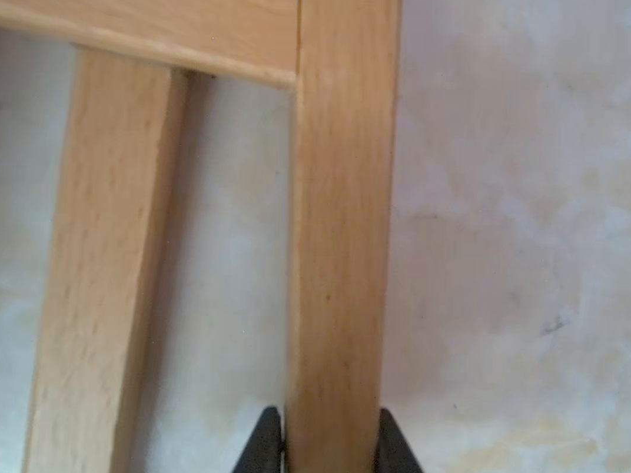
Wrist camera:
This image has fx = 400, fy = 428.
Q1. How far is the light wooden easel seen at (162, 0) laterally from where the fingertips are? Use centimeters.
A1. Left 2.7 cm

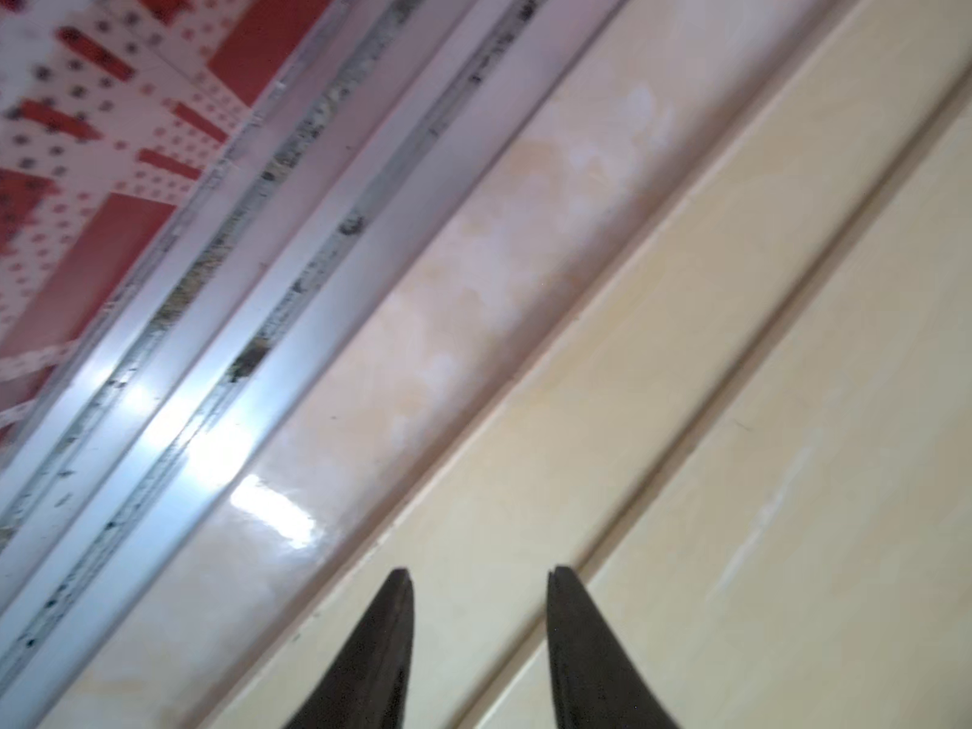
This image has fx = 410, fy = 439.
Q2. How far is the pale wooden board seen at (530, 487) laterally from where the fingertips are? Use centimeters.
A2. Right 2.1 cm

